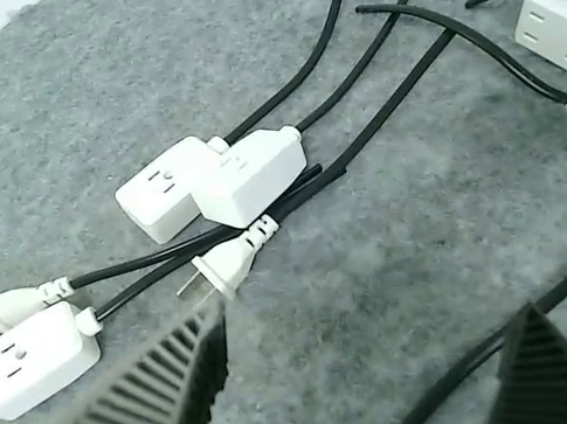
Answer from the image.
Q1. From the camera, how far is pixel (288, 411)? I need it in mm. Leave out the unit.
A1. 194

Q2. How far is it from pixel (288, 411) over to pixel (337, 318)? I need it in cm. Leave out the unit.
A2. 4.0

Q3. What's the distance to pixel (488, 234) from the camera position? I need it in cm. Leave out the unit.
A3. 20.9

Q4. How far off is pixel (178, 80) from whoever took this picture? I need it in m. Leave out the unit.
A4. 0.300

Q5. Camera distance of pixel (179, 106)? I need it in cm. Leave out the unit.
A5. 28.9

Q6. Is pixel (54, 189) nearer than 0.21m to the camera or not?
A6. no

